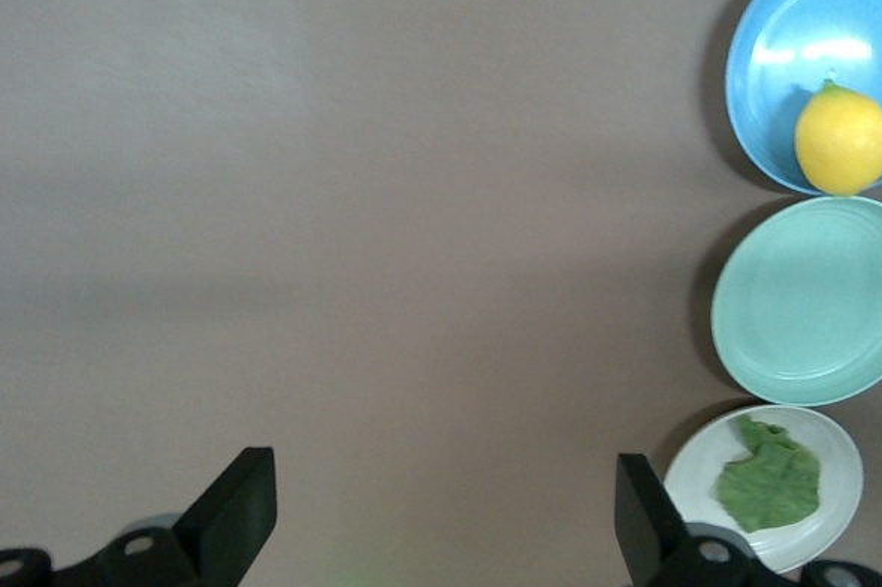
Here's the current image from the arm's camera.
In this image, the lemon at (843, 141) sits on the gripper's right.
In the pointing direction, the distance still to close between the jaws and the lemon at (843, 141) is 27.7 centimeters.
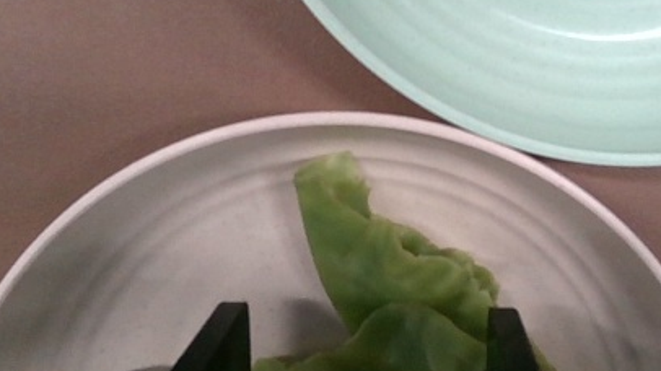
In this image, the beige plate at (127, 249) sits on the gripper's left.
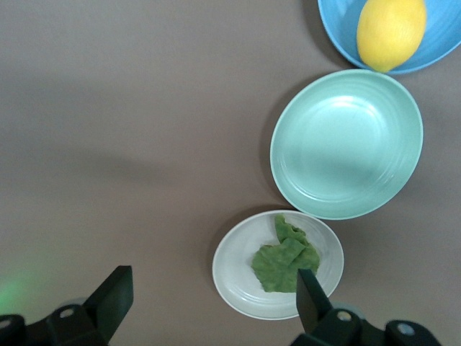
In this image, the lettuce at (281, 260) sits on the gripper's right.
